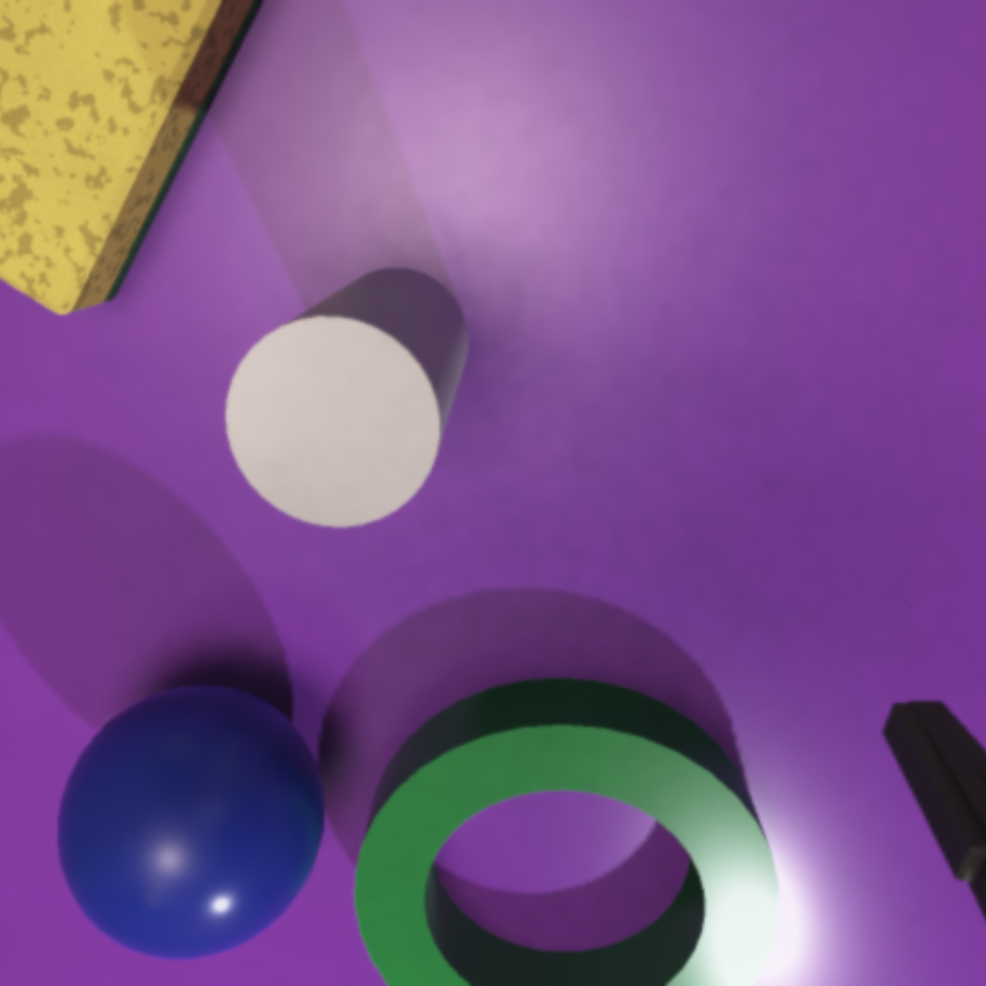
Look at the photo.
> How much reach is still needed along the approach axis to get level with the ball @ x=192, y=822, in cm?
Approx. 6.6 centimeters
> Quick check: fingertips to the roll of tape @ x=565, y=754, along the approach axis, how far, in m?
Approx. 0.093 meters
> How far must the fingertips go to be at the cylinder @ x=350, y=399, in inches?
Approx. 2.6 inches
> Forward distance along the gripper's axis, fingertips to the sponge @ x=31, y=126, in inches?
Approx. 5.4 inches
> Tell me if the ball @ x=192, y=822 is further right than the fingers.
No
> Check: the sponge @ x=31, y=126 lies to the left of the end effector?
Yes
